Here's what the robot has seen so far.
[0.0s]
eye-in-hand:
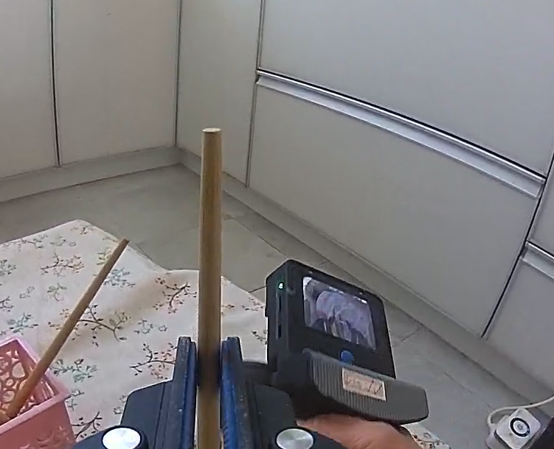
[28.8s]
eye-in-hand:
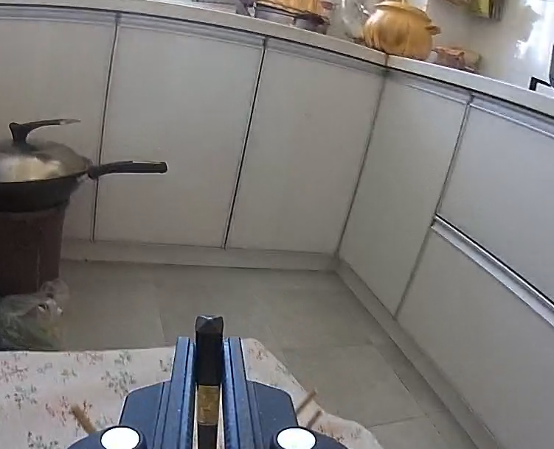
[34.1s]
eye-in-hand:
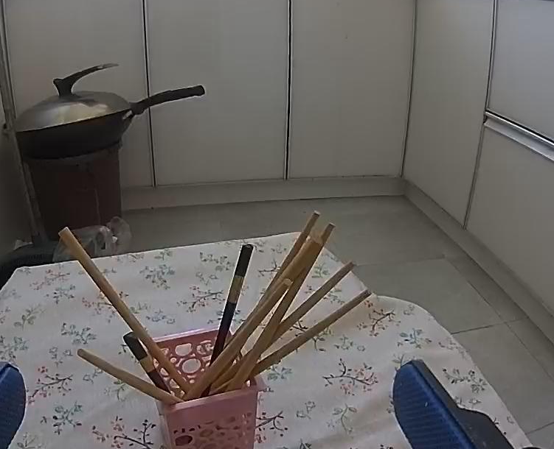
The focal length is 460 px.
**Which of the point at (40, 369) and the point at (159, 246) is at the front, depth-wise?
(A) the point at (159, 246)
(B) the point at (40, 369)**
B

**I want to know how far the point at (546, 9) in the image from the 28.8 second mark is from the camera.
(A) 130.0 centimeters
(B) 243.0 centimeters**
A

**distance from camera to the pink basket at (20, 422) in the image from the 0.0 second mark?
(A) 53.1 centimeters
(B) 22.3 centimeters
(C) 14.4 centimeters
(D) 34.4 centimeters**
B

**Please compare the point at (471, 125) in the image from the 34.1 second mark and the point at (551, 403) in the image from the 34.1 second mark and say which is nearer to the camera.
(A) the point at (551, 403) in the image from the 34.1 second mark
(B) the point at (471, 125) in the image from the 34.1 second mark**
A

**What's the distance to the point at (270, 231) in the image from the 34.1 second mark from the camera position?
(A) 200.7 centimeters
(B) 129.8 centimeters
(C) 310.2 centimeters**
B

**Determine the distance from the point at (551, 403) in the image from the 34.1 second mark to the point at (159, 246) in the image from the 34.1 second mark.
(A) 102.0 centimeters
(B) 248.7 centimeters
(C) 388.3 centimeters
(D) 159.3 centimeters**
A

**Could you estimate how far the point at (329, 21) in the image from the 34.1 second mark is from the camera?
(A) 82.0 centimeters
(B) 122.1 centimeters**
B

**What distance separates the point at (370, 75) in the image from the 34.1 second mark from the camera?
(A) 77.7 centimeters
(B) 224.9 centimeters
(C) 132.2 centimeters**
C

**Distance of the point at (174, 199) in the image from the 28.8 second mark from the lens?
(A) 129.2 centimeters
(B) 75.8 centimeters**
A

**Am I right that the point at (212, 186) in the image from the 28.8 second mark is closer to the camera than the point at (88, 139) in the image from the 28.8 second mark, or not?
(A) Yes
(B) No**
B

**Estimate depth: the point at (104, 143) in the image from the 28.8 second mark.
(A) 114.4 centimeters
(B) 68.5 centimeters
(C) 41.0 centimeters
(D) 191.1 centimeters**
A

